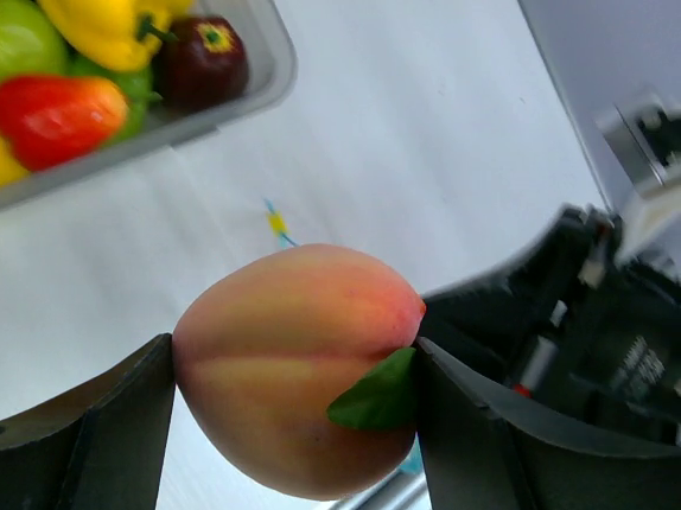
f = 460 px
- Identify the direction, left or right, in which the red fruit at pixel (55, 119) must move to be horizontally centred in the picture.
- right
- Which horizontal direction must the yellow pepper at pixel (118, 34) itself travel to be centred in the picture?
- right
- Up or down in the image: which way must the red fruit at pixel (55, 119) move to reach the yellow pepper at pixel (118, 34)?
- up
